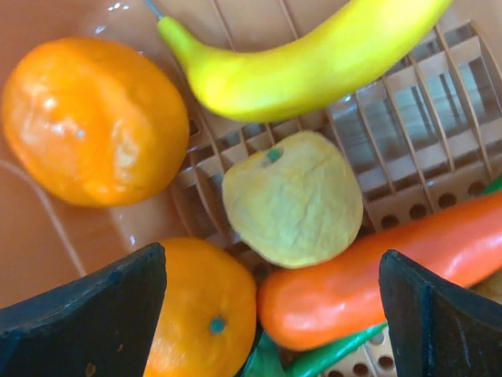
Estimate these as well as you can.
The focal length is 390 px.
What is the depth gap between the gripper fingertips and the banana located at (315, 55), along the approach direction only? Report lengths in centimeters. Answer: around 7.2 cm
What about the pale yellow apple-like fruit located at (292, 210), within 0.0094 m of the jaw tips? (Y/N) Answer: N
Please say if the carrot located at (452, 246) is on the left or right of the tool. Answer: right
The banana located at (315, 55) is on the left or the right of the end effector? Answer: right
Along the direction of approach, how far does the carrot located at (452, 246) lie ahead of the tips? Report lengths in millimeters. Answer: around 11 mm
